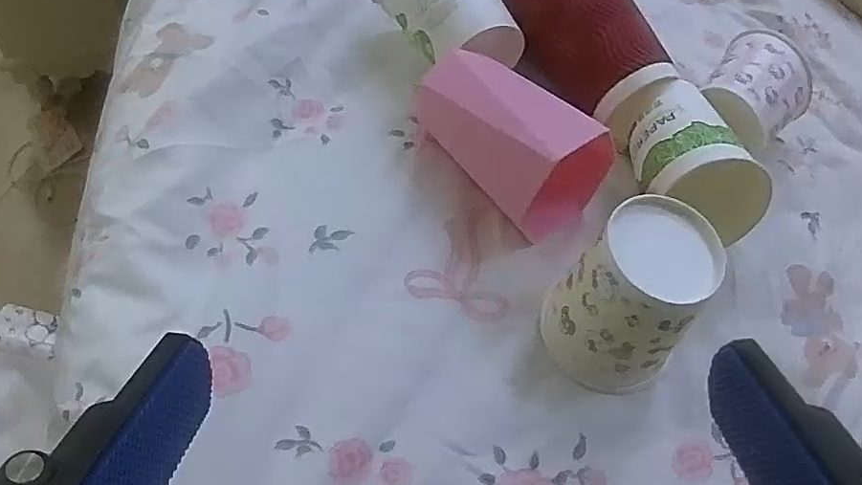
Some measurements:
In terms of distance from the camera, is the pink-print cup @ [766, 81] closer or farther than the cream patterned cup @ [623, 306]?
farther

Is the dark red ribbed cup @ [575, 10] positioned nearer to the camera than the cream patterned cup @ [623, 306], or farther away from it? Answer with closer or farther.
farther

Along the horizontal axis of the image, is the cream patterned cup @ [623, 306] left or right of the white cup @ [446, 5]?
right

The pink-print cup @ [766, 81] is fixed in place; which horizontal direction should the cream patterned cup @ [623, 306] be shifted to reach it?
right

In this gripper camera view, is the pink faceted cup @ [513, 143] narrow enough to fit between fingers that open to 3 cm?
nope

